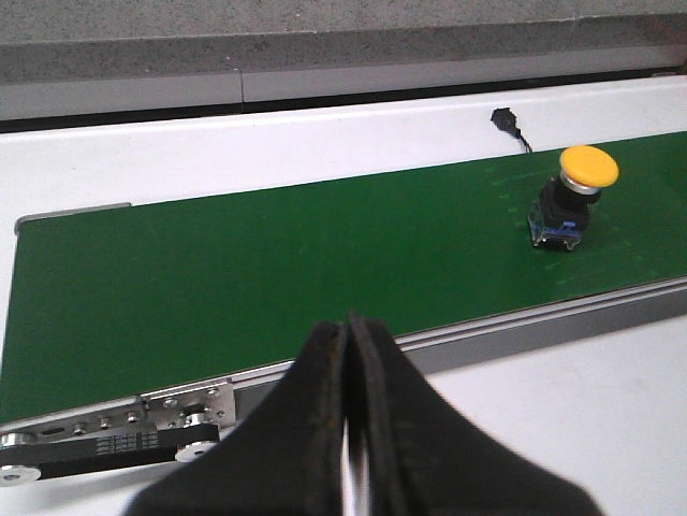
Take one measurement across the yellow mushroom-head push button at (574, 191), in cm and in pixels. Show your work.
Physical span ≈ 7.8 cm
Endpoints: (544, 245), (598, 149)
Span in the image = sqrt((598 - 544)^2 + (245 - 149)^2) = 110 px
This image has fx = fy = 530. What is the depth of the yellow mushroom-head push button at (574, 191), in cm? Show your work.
Distance from the camera = focal length * physical span / span in the image = 530 * 7.8 / 110 = 37.6 cm
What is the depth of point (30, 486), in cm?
33.0
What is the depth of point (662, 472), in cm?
36.7
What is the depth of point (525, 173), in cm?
44.9
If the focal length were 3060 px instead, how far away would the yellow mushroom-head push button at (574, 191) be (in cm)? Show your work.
Distance from the camera = focal length * physical span / span in the image = 3060 * 7.8 / 110 = 217.0 cm
